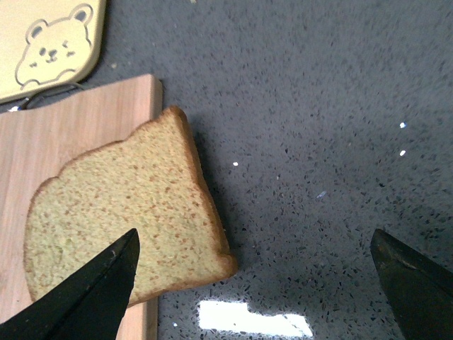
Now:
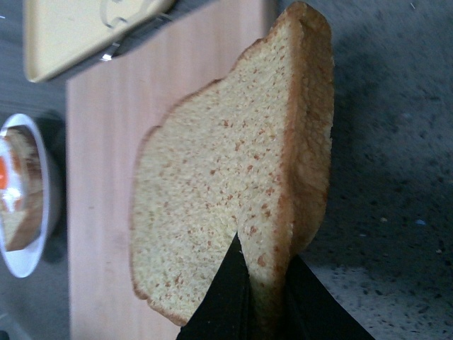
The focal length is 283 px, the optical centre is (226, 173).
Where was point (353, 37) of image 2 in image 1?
[207, 116]
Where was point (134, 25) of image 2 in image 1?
[47, 87]
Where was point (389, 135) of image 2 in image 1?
[227, 175]
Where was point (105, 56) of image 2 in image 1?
[12, 107]
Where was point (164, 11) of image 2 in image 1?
[77, 81]
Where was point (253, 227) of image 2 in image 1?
moved
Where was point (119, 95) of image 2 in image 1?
[23, 141]
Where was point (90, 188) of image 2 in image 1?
out of view
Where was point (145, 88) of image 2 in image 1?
[51, 137]
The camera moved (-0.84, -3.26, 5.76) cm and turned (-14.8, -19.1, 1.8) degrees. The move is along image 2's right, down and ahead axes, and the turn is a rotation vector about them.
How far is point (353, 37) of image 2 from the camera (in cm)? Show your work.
In image 1: (207, 116)
Lens distortion: small
Without the rotation = (207, 116) rotated by (14.8, 19.1, -1.8) degrees = (303, 29)
Parallax in x = 303 − 353 = -50 px
Pixels from centre = 303 − 226 = 77 px
Depth = (focal length × move right − pixels from centre × move ahead) / parallax = (283 × (-0.84) − 77 × 5.76) / (-50) = (-237.72 − 443.52) / (-50) = -681.24 / (-50) = 13.6 cm
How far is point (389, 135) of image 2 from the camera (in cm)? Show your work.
In image 1: (227, 175)
Lens distortion: small
Without the rotation = (227, 175) rotated by (14.8, 19.1, -1.8) degrees = (326, 96)
Parallax in x = 326 − 389 = -63 px
Pixels from centre = 326 − 226 = 100 px
Depth = (focal length × move right − pixels from centre × move ahead) / parallax = (283 × (-0.84) − 100 × 5.76) / (-63) = (-237.72 − 576) / (-63) = -813.72 / (-63) = 12.9 cm
